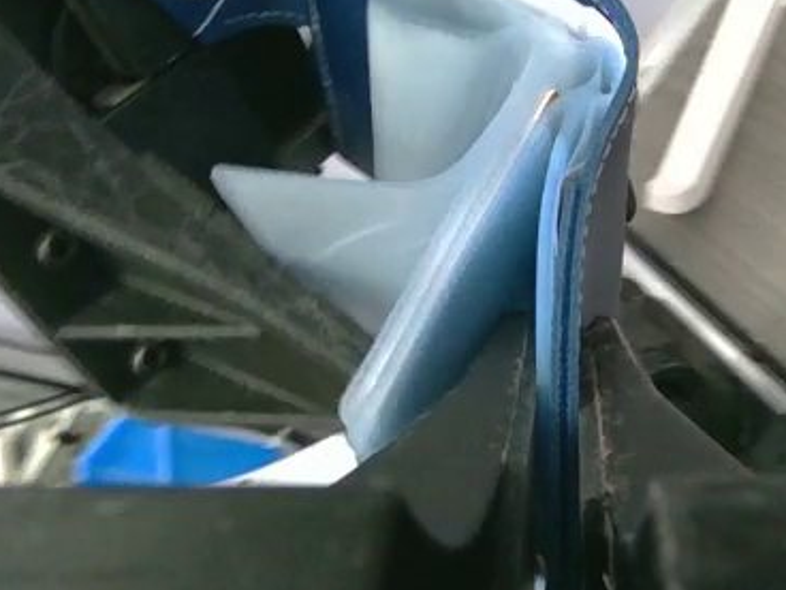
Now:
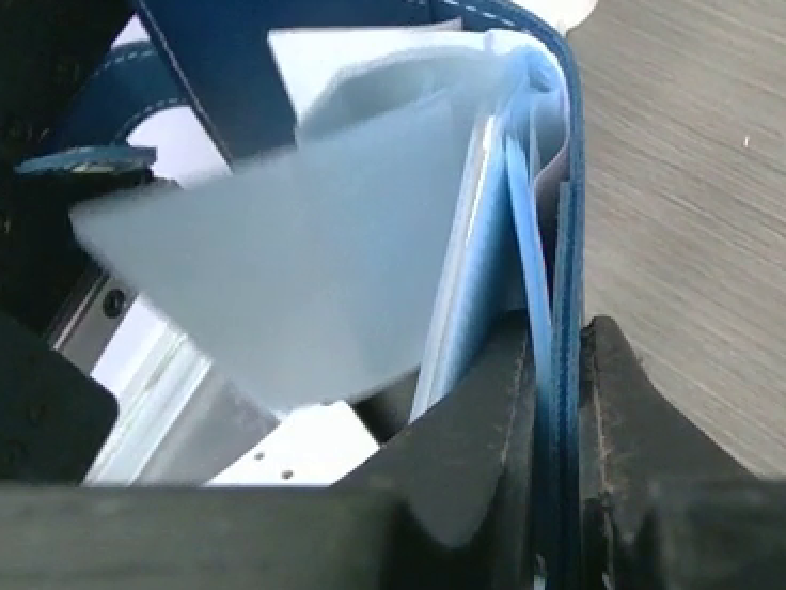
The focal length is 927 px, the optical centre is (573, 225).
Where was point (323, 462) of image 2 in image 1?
hidden
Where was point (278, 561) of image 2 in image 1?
on the gripper
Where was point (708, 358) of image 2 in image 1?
out of view
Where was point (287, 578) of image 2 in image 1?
on the gripper
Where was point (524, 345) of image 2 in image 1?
on the gripper
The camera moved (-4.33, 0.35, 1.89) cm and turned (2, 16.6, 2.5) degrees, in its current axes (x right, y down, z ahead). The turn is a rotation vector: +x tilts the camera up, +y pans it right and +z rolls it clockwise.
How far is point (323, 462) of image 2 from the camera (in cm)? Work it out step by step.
Same point in image 1: hidden, so can't triangulate
Depth ~ 38.3 cm
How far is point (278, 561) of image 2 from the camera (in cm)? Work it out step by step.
Same point in image 1: it moves with the camera, so can't triangulate
Depth ~ 3.3 cm
